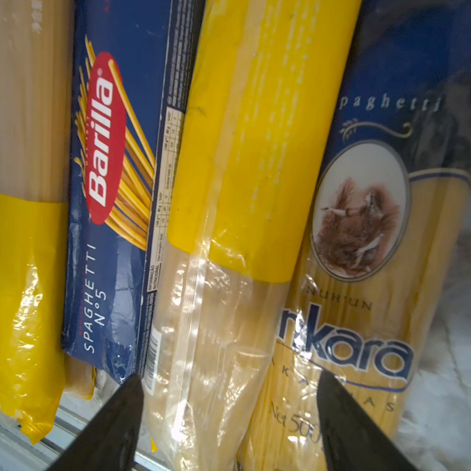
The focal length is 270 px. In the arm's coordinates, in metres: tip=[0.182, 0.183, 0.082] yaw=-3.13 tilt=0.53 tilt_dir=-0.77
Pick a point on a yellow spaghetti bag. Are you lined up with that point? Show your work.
Yellow spaghetti bag: pixel (247, 164)
Going straight down, the gripper lands at: (260, 340)
Error right in the image ≈ -0.005 m
Error up in the image ≈ 0.077 m
Image right, in the arm's axes = (cos(yaw), sin(yaw)) = (cos(-3.13), sin(-3.13)) = (-1.000, -0.012)
Image up, in the arm's axes = (-sin(yaw), cos(yaw)) = (0.012, -1.000)
Move = error right × image right + error up × image up = -0.005 × (-1.000, -0.012) + 0.077 × (0.012, -1.000) = (0.006, -0.077) m
New position = tip + move = (0.182, 0.183) + (0.006, -0.077) = (0.188, 0.106) m
Length of the move = √(0.006² + (-0.077)²) = 0.077 m
Lined up (within 0.02 m)? 0.077 ≥ 0.02, so no
